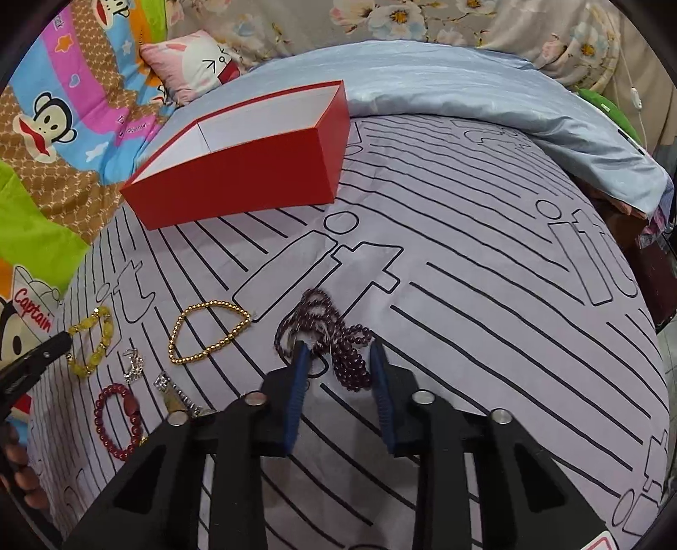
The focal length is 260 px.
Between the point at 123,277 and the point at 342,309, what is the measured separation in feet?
0.767

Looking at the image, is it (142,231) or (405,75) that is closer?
(142,231)

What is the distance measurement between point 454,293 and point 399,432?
0.093 m

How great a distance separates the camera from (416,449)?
0.063 meters

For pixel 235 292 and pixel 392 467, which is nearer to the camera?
pixel 392 467

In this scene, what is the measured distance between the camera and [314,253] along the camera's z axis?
0.171 meters

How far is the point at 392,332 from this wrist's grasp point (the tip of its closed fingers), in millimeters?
29

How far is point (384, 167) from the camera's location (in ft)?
0.717

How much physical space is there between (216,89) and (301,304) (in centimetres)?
96.5

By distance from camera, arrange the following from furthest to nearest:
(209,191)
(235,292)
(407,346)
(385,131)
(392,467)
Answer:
(385,131), (209,191), (235,292), (407,346), (392,467)

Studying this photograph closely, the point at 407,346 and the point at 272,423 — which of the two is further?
the point at 407,346

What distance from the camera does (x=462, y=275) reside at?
0.468 feet

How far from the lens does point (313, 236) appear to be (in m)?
0.181

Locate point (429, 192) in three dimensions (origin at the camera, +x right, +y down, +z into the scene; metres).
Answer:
(0.071, -0.073, 0.190)

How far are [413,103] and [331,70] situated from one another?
351mm

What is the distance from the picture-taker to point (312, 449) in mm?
105

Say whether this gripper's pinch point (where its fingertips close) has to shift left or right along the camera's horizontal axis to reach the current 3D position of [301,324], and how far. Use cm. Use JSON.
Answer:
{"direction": "left", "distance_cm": 2.2}

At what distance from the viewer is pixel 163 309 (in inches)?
6.61

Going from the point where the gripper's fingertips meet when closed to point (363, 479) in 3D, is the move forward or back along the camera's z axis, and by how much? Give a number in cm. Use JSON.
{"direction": "back", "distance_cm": 3.6}

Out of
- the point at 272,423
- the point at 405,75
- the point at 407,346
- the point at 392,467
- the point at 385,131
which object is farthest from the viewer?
the point at 405,75

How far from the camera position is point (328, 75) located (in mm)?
424

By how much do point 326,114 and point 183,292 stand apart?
17.2 cm

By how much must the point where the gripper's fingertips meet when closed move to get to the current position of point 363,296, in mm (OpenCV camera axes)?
(12, -30, 18)

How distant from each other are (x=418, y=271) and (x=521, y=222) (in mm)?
97

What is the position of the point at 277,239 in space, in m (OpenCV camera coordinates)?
(-0.045, -0.033, 0.185)

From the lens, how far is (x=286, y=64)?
658 millimetres

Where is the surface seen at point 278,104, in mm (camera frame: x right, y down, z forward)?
(-80, -236, 279)
